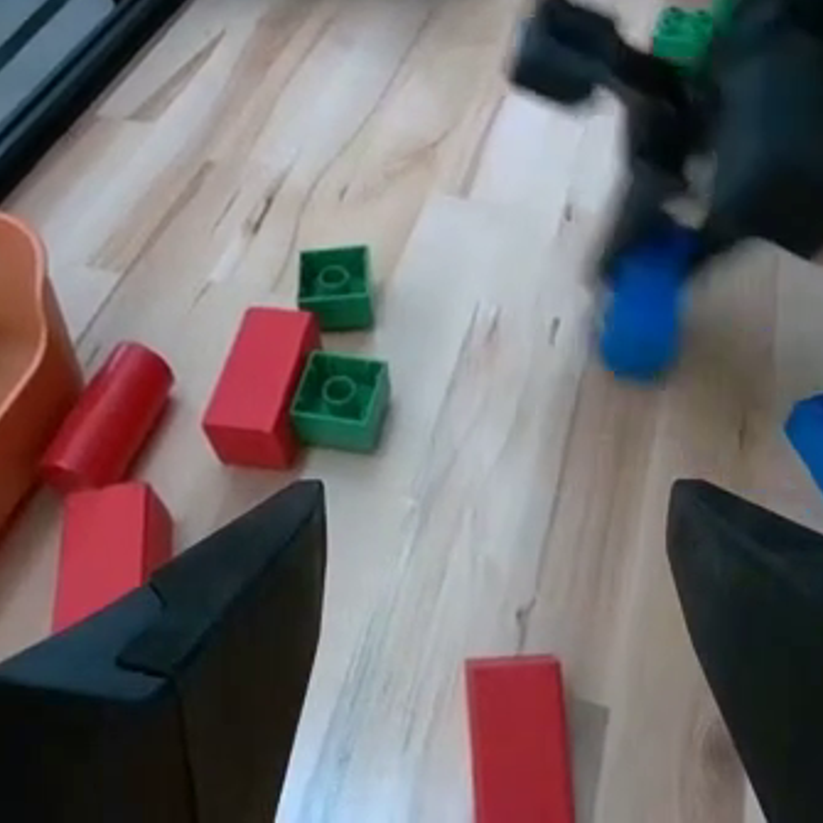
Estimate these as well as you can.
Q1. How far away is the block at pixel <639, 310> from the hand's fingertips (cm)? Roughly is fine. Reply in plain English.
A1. Something like 23 cm.

